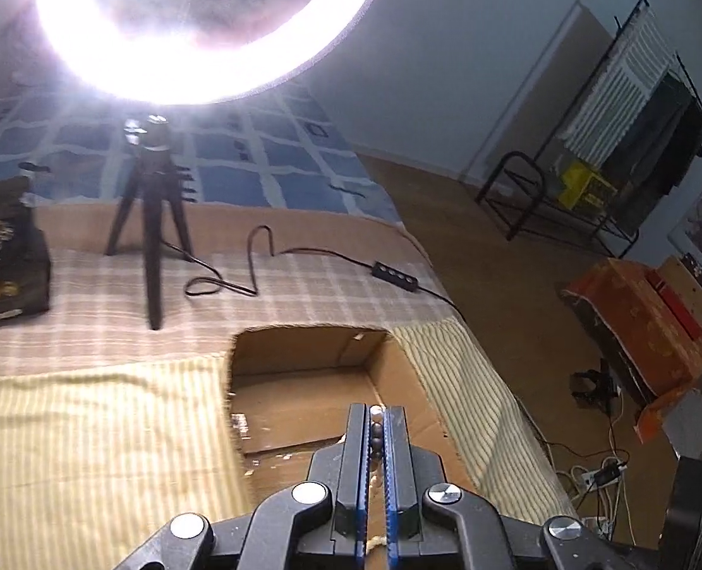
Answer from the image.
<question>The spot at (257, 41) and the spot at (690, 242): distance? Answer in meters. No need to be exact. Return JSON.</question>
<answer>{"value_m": 3.4}</answer>
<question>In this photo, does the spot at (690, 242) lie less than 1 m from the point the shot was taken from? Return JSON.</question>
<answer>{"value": false}</answer>
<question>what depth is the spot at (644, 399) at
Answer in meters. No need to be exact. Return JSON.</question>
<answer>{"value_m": 1.2}</answer>
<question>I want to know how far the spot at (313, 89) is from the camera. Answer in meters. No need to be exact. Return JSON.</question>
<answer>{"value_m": 1.5}</answer>
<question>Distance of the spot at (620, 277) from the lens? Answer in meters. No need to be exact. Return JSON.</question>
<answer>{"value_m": 1.4}</answer>
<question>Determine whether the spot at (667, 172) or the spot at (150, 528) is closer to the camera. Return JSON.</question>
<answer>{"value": "spot at (150, 528)"}</answer>
